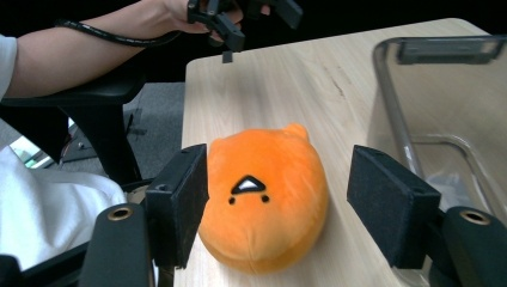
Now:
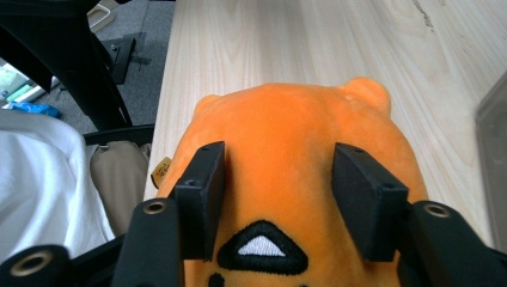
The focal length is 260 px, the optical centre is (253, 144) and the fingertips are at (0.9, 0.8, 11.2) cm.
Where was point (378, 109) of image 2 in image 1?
[302, 138]
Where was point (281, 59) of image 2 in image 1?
[256, 121]
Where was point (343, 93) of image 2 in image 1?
[283, 131]
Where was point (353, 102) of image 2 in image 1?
[289, 135]
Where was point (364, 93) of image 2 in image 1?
[294, 130]
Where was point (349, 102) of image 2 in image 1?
[287, 135]
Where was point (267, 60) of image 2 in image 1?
[247, 122]
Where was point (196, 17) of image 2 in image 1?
[200, 99]
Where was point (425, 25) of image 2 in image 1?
[340, 95]
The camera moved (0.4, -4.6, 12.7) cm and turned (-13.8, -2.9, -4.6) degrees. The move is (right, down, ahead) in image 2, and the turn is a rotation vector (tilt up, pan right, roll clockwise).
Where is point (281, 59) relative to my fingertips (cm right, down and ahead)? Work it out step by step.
Match in image 1: (256, 121)
Lens distortion: small
With the camera's turn undone = (256, 121) rotated by (13.8, 2.9, 4.6) degrees = (274, 56)
Shift in x = 274 - 281 = -7 px, too small to triangulate
Estimated depth ≈ 24.9 cm
Right of the camera = (x - centre x) * depth / focal length = (281 - 253) * 24.9 / 260 = 2.7 cm
Down from the camera = (y - centre y) * depth / focal length = (59 - 144) * 24.9 / 260 = -8.1 cm
From the fingertips = (right, down, depth) - fingertips = (2.7, -8.1, 24.9) - (0.9, 0.8, 11.2) = (1.8, -8.9, 13.7) cm
Is that point where the fingertips would close? no
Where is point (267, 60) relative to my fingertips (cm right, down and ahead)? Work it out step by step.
Match in image 1: (247, 122)
Lens distortion: small
With the camera's turn undone = (247, 122) rotated by (13.8, 2.9, 4.6) degrees = (265, 56)
Shift in y = 56 - 60 = -4 px, too small to triangulate
Estimated depth ≈ 25.1 cm
Right of the camera = (x - centre x) * depth / focal length = (267 - 253) * 25.1 / 260 = 1.4 cm
Down from the camera = (y - centre y) * depth / focal length = (60 - 144) * 25.1 / 260 = -8.1 cm
From the fingertips = (right, down, depth) - fingertips = (1.4, -8.1, 25.1) - (0.9, 0.8, 11.2) = (0.5, -8.9, 13.9) cm
Is that point where the fingertips would close? no
